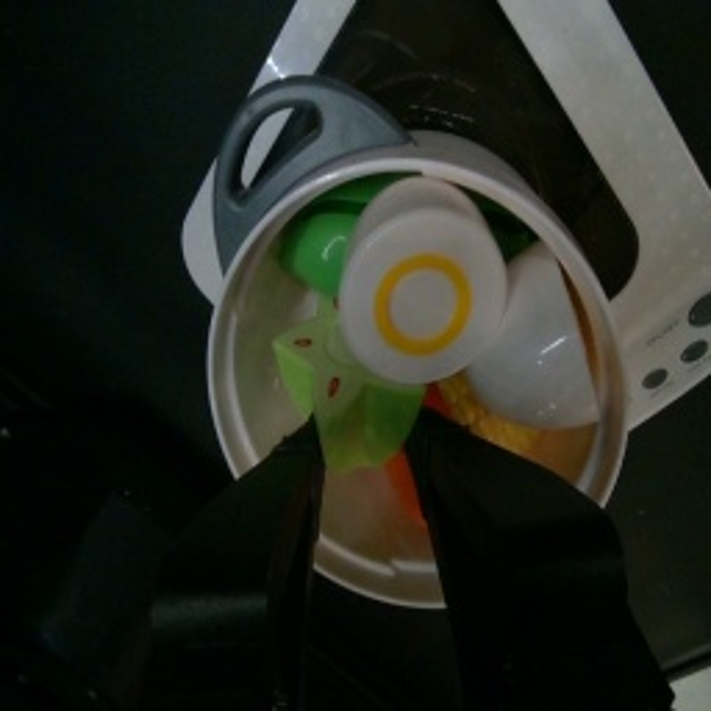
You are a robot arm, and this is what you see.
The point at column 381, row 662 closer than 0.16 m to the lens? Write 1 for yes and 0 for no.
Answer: 0
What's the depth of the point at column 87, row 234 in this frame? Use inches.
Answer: Roughly 9.4 in.
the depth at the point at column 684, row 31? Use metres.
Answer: 0.145 m.
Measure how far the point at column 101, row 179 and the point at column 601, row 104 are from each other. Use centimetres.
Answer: 22.9 cm or so.
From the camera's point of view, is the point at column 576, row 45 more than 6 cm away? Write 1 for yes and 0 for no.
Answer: 1
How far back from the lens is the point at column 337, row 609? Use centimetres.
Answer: I'd estimate 32.1 cm.
